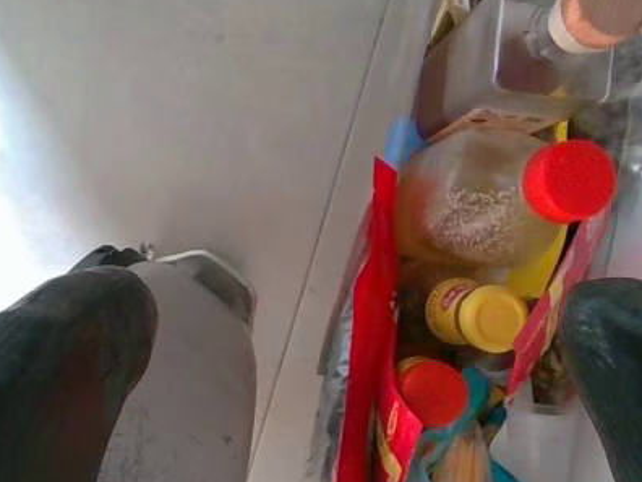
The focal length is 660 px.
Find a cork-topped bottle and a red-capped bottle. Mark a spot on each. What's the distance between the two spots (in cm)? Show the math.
Cork-topped bottle: pixel (605, 7), depth ≈ 29.3 cm
Red-capped bottle: pixel (568, 179), depth ≈ 30.8 cm
Gap across the image ≈ 7.6 cm
Depth gap = 30.8 - 29.3 = 1.5 cm
Straight-line distance = sqrt(gap across the image^2 + depth gap^2) = sqrt(7.6^2 + 1.5^2) = 7.7 cm
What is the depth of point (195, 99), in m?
0.635
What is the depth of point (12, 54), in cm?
62.0
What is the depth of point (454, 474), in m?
0.419
